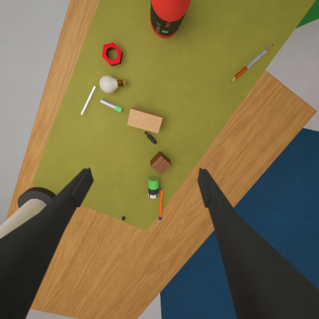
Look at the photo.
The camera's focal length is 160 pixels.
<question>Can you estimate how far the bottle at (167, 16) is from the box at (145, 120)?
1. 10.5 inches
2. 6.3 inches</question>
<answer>2</answer>
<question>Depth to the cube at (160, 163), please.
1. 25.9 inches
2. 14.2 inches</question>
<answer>2</answer>
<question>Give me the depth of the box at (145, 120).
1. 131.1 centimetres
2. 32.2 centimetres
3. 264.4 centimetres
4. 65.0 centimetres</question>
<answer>2</answer>
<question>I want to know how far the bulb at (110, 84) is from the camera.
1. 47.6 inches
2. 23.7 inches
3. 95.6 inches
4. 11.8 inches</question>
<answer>4</answer>
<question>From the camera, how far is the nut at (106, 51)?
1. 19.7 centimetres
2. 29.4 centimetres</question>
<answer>2</answer>
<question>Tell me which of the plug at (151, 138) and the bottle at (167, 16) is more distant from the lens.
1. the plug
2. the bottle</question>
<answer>1</answer>
